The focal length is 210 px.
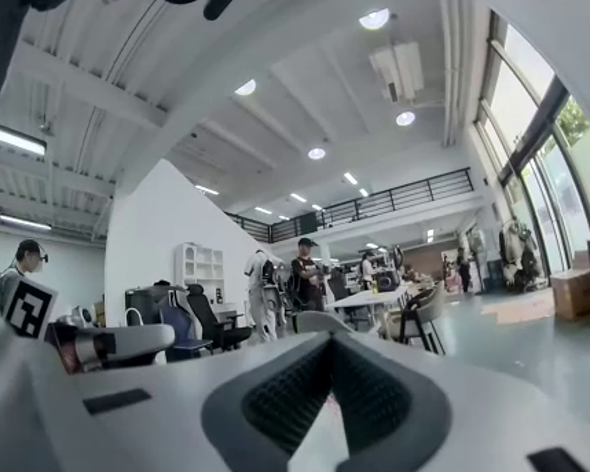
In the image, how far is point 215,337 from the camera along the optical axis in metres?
2.347

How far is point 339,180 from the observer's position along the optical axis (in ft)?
20.105

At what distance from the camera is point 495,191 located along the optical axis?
3.288 m

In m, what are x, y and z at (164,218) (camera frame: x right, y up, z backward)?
(-2.467, 0.313, -3.717)

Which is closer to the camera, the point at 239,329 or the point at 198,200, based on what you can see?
the point at 239,329

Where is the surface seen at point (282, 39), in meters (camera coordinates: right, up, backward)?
(-0.137, 1.244, -1.030)

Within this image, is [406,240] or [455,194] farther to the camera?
[406,240]

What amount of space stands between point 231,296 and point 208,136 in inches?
166.40

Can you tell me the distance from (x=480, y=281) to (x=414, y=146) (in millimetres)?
4160

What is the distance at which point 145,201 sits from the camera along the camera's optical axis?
11.334ft

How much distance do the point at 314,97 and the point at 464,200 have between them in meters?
4.731

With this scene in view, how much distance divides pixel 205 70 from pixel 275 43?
0.612m

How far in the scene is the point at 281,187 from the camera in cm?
645.6

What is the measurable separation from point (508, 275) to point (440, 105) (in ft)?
14.482

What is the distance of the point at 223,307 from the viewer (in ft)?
13.296

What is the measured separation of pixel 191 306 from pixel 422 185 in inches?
233.05

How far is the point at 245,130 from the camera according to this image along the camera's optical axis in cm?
522.6

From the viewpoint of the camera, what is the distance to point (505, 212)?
3.138 meters

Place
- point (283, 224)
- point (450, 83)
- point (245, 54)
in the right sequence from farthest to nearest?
point (283, 224) > point (450, 83) > point (245, 54)

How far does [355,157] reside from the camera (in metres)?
5.615

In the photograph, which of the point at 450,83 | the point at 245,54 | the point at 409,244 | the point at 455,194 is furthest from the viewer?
the point at 409,244

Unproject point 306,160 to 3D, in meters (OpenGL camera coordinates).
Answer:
(0.302, 2.383, -6.310)

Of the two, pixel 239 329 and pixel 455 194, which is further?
pixel 455 194
